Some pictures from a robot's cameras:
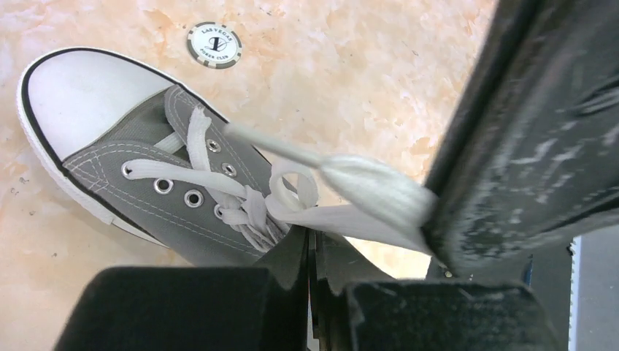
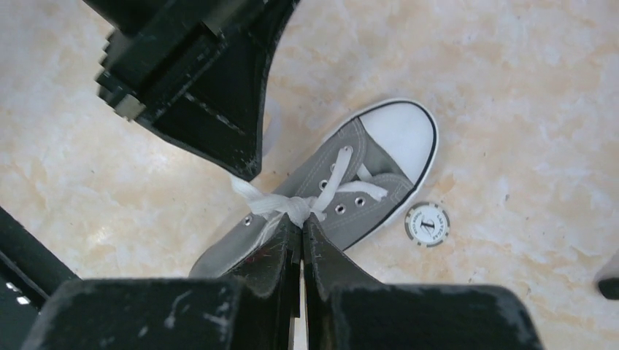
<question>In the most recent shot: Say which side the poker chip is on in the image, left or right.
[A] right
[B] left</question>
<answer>A</answer>
